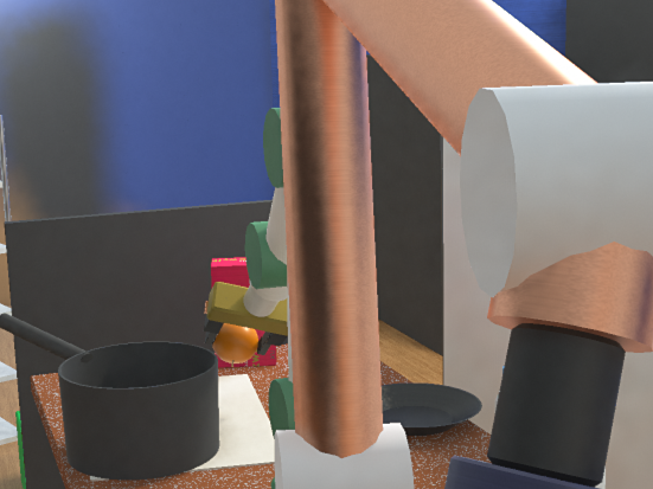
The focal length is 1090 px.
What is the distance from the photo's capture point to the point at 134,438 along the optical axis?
4.214 ft

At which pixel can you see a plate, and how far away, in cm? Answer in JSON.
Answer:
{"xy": [427, 406], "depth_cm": 152.7}

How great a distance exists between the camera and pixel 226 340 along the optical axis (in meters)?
1.524

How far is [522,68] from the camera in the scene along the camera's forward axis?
547mm

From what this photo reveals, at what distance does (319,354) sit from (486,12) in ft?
1.172

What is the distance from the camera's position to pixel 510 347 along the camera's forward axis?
499 millimetres

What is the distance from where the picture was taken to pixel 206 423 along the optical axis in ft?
4.390

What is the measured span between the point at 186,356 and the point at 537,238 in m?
1.035

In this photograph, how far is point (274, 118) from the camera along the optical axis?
109.6cm

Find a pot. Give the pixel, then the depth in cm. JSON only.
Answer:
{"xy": [136, 416], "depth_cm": 127.9}

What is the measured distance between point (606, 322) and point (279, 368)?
1.282 m

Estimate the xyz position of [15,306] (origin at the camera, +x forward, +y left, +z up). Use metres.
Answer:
(1.827, 0.524, -0.104)

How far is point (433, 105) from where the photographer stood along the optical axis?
0.601m

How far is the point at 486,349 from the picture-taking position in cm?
183.5

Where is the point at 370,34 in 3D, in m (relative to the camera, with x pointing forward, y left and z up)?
(0.689, -0.027, 0.132)

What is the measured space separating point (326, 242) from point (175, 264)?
1.073 m
